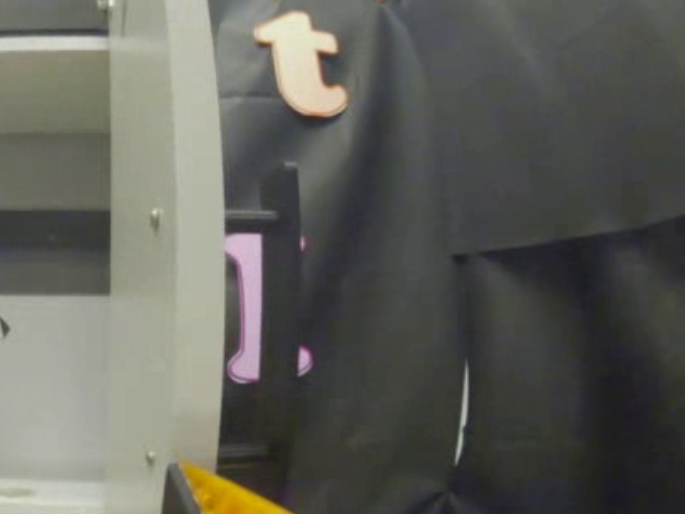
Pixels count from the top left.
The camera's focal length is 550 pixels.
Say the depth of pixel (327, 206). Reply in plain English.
Pixel (327, 206) sits about 111.5 cm away.
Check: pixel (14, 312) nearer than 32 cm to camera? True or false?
False
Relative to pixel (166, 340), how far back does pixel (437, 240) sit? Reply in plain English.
Looks like 105.5 cm.
